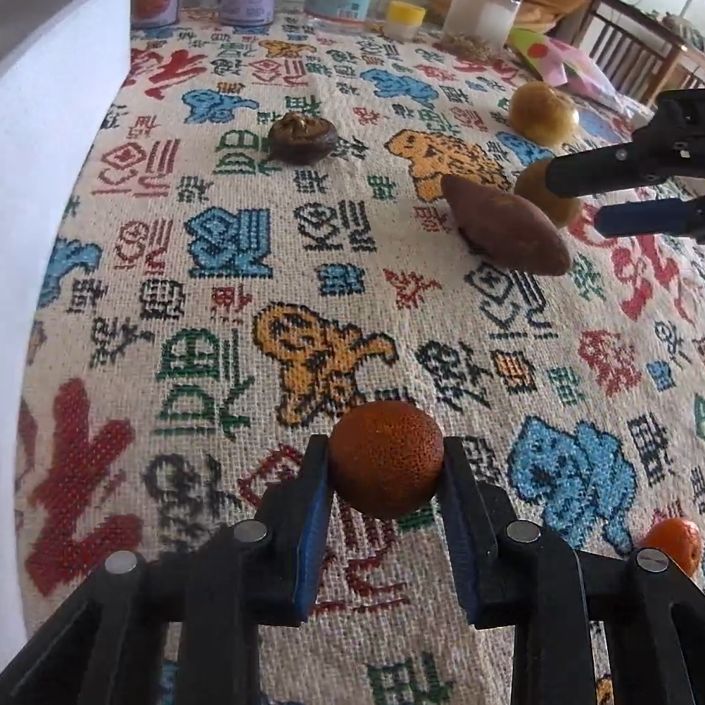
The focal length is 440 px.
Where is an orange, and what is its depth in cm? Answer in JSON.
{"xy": [385, 459], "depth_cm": 10.3}
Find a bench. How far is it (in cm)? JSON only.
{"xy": [630, 48], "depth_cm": 156.0}
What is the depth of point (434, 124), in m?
0.325
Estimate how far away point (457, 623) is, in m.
0.130
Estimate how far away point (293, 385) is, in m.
0.171
